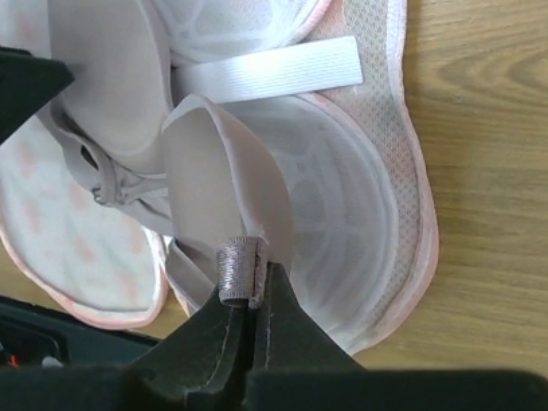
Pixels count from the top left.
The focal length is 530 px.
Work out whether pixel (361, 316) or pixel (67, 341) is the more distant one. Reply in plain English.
Pixel (67, 341) is the farther one.
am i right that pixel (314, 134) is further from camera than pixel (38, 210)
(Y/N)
N
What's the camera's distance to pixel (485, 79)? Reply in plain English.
Looks like 9.1 in.
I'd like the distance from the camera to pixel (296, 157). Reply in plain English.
Somewhere near 10.7 in.
